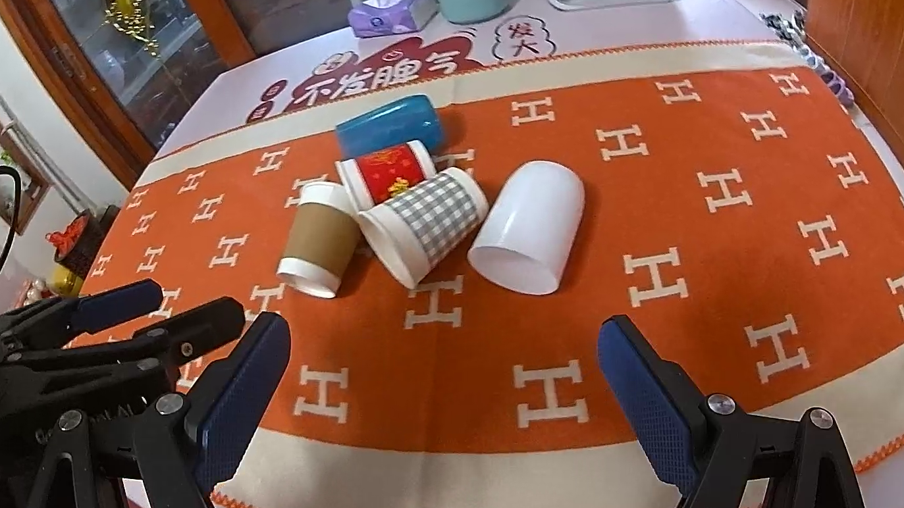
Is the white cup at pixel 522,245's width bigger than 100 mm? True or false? false
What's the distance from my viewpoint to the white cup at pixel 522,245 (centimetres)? 26.2
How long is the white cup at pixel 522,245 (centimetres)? 10.3
